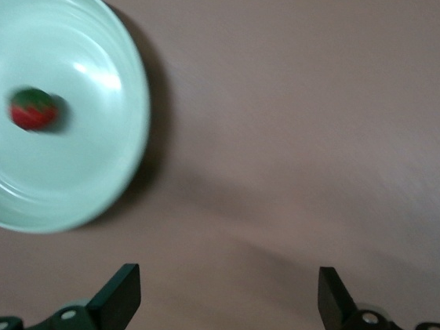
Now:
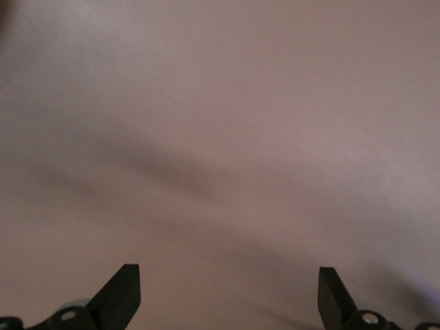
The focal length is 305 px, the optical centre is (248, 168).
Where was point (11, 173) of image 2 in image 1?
[168, 310]
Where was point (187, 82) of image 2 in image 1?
[340, 218]
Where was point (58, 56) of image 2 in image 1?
[212, 200]
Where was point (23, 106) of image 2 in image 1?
[179, 248]
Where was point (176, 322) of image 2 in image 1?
out of view
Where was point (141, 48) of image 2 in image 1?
[293, 188]
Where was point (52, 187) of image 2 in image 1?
[205, 324]
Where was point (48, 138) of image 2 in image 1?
[202, 277]
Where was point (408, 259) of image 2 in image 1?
out of view
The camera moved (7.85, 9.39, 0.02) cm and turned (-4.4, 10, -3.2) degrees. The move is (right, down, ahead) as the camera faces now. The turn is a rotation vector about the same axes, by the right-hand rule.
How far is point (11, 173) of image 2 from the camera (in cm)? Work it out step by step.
Same point in image 1: (168, 310)
Lens distortion: small
With the camera's turn undone = (168, 310) rotated by (4.4, -10, 3.2) degrees = (104, 284)
Shift in y = 284 - 173 = 111 px
Pixels from centre = 284 - 168 = 116 px
Depth = (focal length × move down - pixels from centre × move ahead) / shift = (305 × 9.39 - 116 × 0.02) / 111 = (2863.95 - 2.32) / 111 = 2861.63 / 111 = 25.8 cm
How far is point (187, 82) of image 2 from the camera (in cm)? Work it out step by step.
Same point in image 1: (340, 218)
Lens distortion: small
With the camera's turn undone = (340, 218) rotated by (4.4, -10, 3.2) degrees = (282, 196)
Shift in y = 196 - 82 = 114 px
Pixels from centre = 196 - 168 = 28 px
Depth = (focal length × move down - pixels from centre × move ahead) / shift = (305 × 9.39 - 28 × 0.02) / 114 = (2863.95 - 0.56) / 114 = 2863.39 / 114 = 25.1 cm
